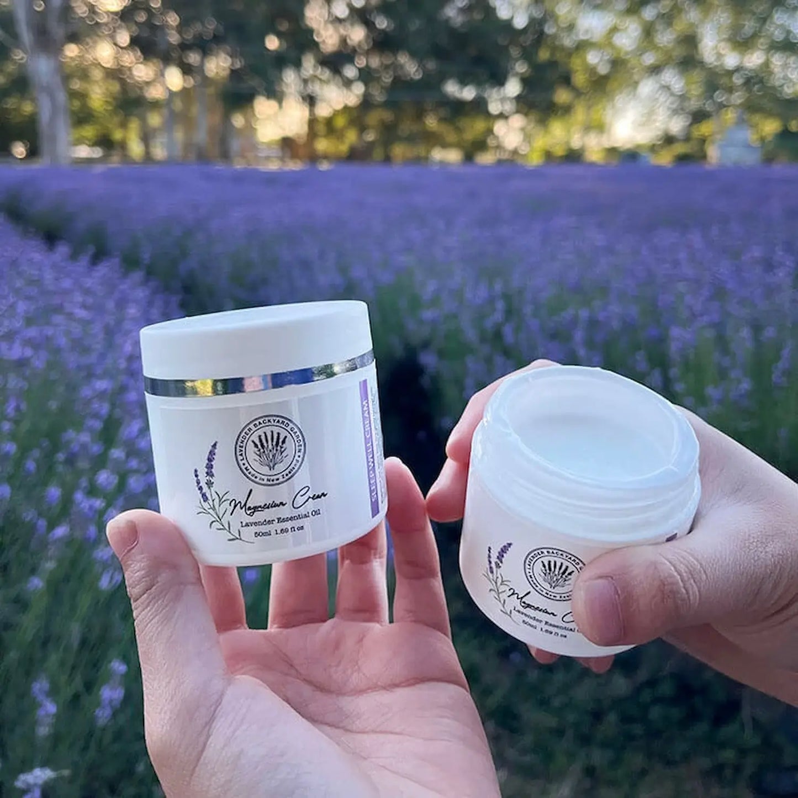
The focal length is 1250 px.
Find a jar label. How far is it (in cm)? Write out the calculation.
Position in the image: (272, 470)
Endpoints: (157, 482), (382, 458)
Size in the image = √((382 − 157)² + (482 − 458)²) = 226 px
Real size ≈ 5.6 cm
Distance from the camera = focal length × real size ÷ size in the image = 1250 × 5.6 ÷ 226 = 31.0 cm
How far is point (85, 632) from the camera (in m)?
0.352
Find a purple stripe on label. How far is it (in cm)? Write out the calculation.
Position in the image: (369, 447)
Endpoints: (363, 380), (374, 517)
Size in the image = √((374 − 363)² + (517 − 380)²) = 137 px
Real size ≈ 3.6 cm
Distance from the camera = focal length × real size ÷ size in the image = 1250 × 3.6 ÷ 137 = 32.8 cm
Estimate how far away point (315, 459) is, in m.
0.313
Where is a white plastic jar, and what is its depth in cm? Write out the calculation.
Position in the image: (570, 493)
Endpoints: (496, 622), (632, 380)
Size in the image = √((632 − 496)² + (622 − 380)²) = 278 px
Real size ≈ 7.3 cm
Distance from the camera = focal length × real size ÷ size in the image = 1250 × 7.3 ÷ 278 = 32.8 cm
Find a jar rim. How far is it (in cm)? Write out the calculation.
Position in the image: (579, 482)
Endpoints: (480, 424), (698, 479)
Size in the image = √((698 − 480)² + (479 − 424)²) = 225 px
Real size ≈ 5.8 cm
Distance from the camera = focal length × real size ÷ size in the image = 1250 × 5.8 ÷ 225 = 32.2 cm
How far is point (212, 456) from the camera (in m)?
0.305
